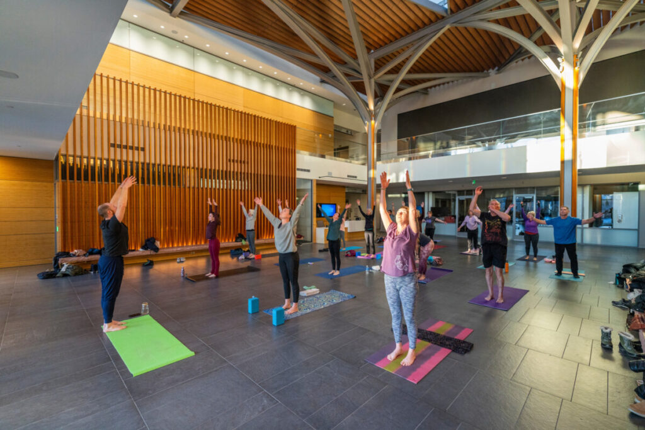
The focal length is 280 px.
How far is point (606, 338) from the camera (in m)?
3.338
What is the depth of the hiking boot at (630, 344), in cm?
321.3
